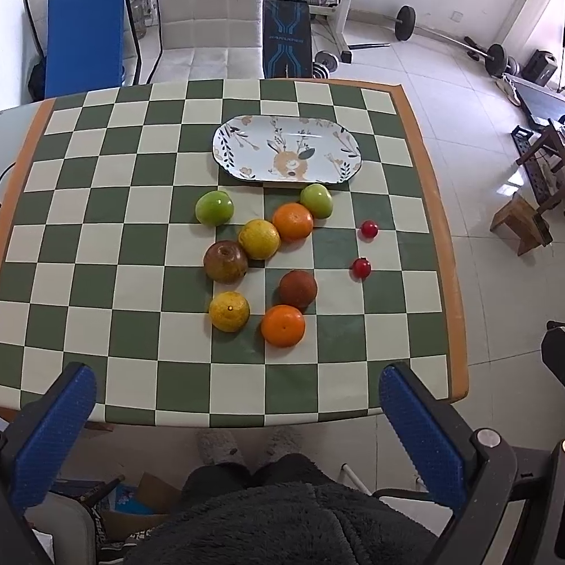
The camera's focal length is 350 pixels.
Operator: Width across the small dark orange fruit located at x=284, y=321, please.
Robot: Approximately 6.3 centimeters
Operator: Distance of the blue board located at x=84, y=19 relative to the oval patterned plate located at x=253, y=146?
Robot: Approximately 89.1 centimeters
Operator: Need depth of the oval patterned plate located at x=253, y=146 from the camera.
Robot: Approximately 61.8 centimeters
